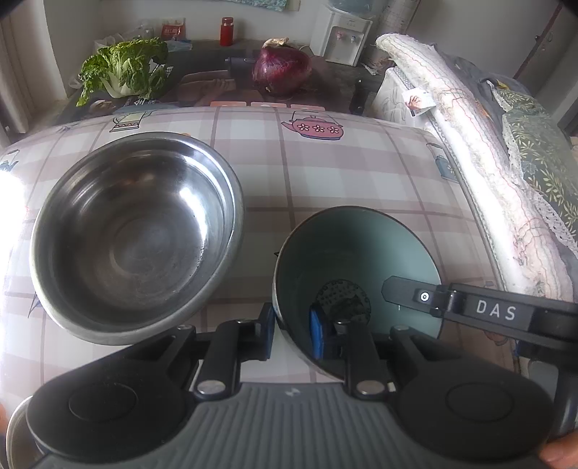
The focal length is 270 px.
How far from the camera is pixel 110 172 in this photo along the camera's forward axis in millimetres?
181

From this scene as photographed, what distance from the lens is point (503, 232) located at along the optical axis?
0.26m

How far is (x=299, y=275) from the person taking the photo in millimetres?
173

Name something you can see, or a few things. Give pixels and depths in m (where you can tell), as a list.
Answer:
- dark green bowl (357, 260): 0.181 m
- leafy cabbage (122, 72): 0.290 m
- red bottle (226, 31): 1.207 m
- water dispenser (339, 32)
- large steel bowl (133, 235): 0.188 m
- checked tablecloth (325, 173): 0.260 m

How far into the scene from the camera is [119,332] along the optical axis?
12.3 centimetres

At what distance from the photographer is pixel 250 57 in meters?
0.45

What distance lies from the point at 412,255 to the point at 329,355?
11.2 cm

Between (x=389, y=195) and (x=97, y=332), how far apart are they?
27.7 centimetres

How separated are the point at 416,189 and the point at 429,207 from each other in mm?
26

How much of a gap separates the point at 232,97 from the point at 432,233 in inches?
13.87

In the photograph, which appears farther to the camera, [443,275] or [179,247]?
[443,275]

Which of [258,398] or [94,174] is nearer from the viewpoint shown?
[258,398]

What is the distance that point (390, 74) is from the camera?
1.639 ft

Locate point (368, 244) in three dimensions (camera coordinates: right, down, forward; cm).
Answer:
(5.3, -0.1, 18.0)

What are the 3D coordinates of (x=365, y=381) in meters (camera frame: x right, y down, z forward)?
(0.019, 0.035, 0.062)

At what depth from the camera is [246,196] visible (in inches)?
9.06

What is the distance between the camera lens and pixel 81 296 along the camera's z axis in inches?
5.71
